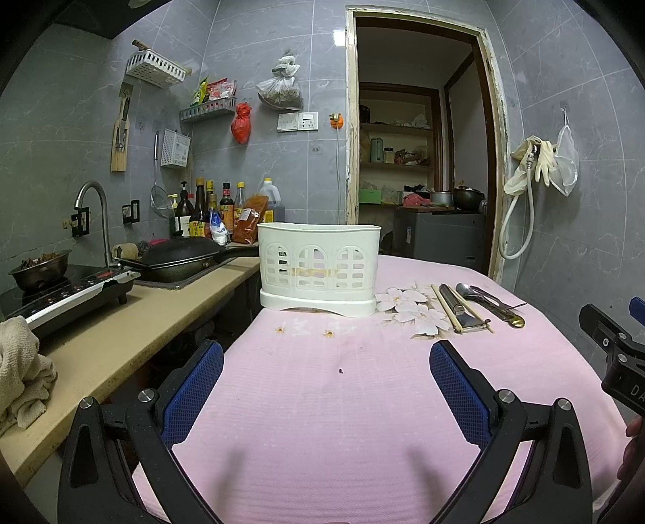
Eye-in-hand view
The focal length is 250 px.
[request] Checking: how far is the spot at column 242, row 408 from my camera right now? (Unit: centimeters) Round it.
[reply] Approx. 17 centimeters
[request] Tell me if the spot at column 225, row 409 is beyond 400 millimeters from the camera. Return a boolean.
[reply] False
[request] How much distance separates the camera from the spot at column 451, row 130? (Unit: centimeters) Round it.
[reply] Approx. 171 centimeters
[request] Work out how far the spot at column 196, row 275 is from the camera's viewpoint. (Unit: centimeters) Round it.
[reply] Approx. 50 centimeters
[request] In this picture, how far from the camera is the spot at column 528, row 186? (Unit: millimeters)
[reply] Approx. 704 millimeters
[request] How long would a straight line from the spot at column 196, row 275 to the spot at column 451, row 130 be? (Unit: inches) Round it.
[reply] Approx. 88 inches
